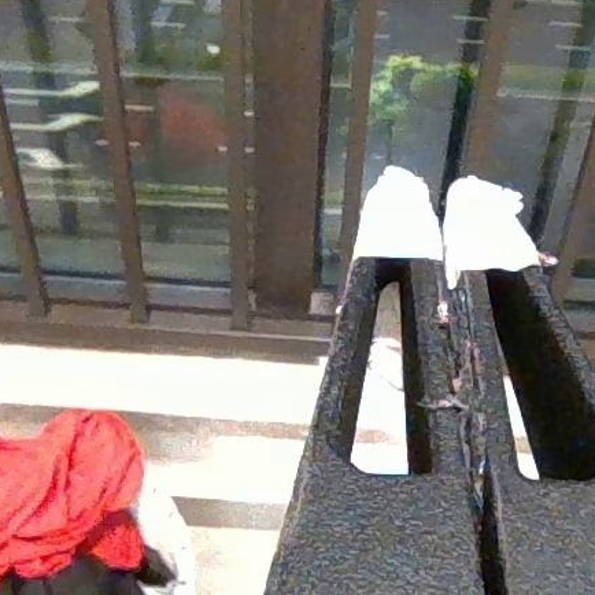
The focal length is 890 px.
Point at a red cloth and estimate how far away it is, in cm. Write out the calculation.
Location: (37, 492)
Edges: (25, 439), (50, 575)
Span in the image = √((50 − 25)² + (575 − 439)²) = 138 px
Physical span ≈ 13.9 cm
Depth = focal length × physical span / span in the image = 890 × 13.9 / 138 = 89.6 cm
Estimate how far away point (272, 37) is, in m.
0.897
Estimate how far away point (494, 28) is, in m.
0.884
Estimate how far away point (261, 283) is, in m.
1.121
